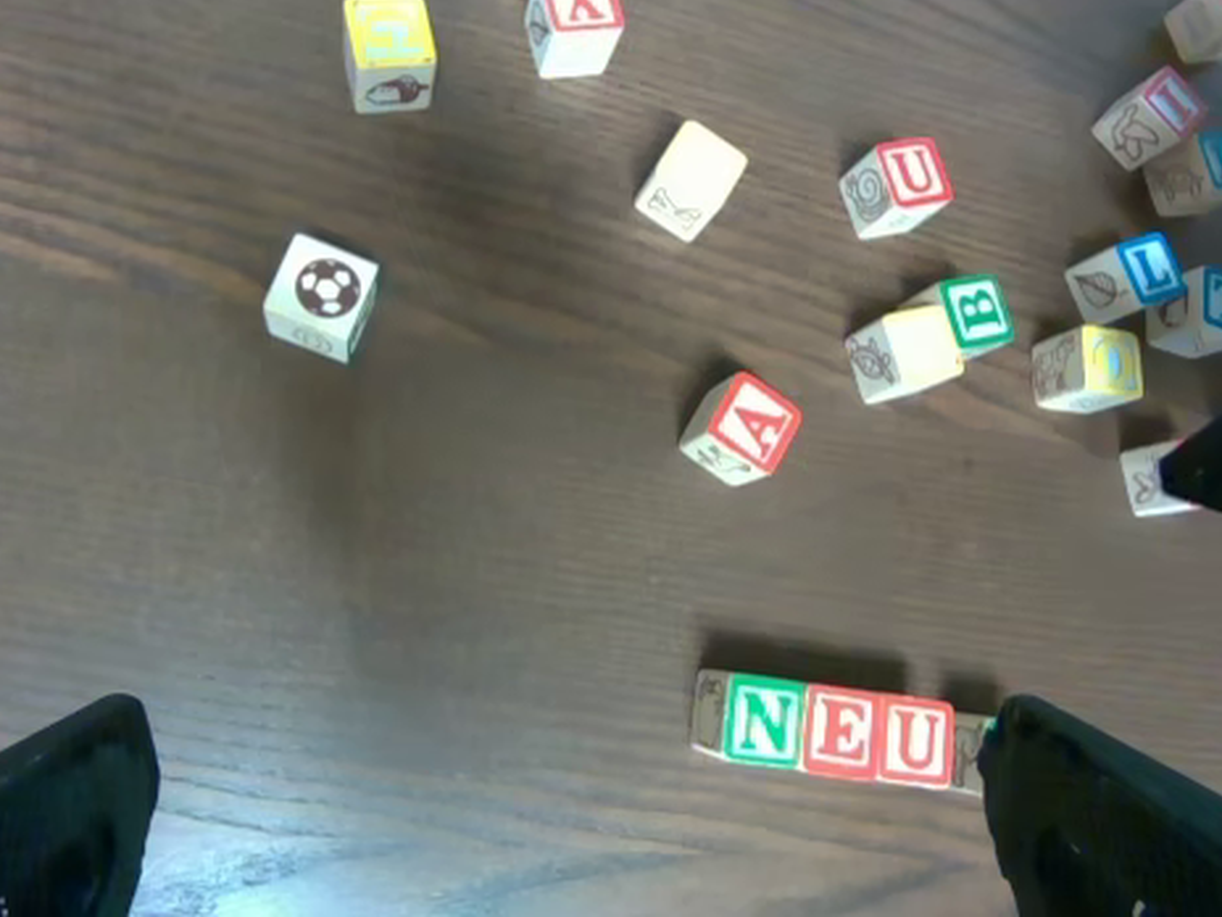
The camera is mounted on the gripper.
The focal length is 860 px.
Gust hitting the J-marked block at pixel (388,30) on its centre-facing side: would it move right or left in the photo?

Left.

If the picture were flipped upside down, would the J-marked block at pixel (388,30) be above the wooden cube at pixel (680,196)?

No.

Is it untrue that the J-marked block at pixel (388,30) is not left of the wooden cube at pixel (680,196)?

Yes.

